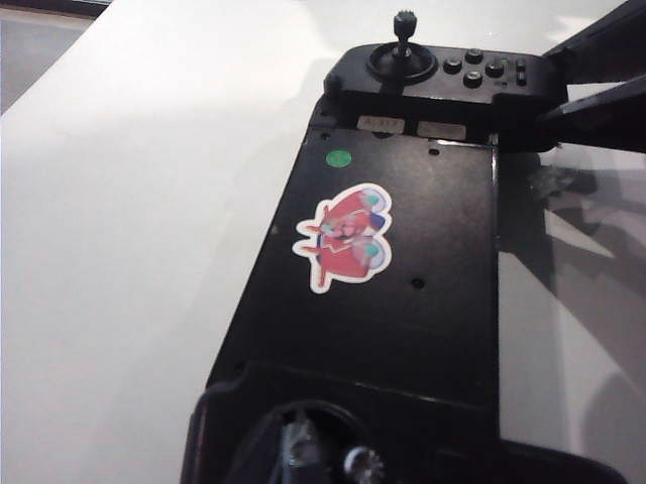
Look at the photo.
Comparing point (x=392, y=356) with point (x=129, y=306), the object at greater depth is point (x=129, y=306).
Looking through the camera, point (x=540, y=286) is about 18.9 cm away.
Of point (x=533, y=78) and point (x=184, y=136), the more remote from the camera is point (x=184, y=136).
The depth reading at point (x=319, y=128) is 20.2 cm.
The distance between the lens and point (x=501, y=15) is 32.7 cm.
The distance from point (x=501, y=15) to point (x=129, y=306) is 31.1 cm.
